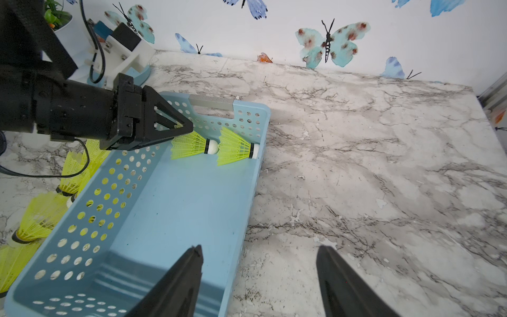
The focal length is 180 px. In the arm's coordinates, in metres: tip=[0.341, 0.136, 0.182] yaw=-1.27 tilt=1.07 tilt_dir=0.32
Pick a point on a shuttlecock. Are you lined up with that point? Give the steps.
Shuttlecock: pixel (235, 149)
Where the gripper would land if it went straight down: (260, 277)
Offset right in the image ≈ -0.039 m
Offset up in the image ≈ 0.168 m
Image right, in the arm's axes = (cos(yaw), sin(yaw)) = (cos(-1.27), sin(-1.27)) = (0.296, -0.955)
Image up, in the arm's axes = (-sin(yaw), cos(yaw)) = (0.955, 0.296)
Move = offset right × image right + offset up × image up = -0.039 × (0.296, -0.955) + 0.168 × (0.955, 0.296) = (0.149, 0.087) m
Target = tip + move = (0.341, 0.136) + (0.149, 0.087) = (0.490, 0.223) m
Length of the move = √(0.149² + 0.087²) = 0.173 m
Lined up (within 0.02 m)? 0.173 ≥ 0.02, so no
